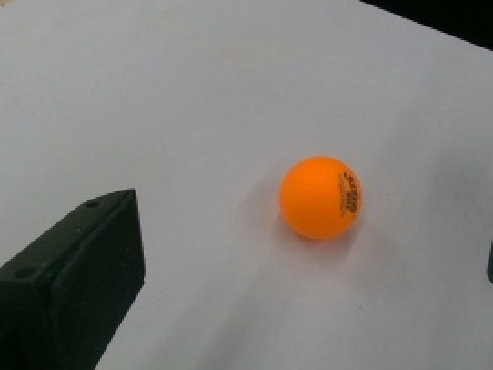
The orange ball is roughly 3.8 cm across.
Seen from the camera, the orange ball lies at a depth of 17.6 cm.
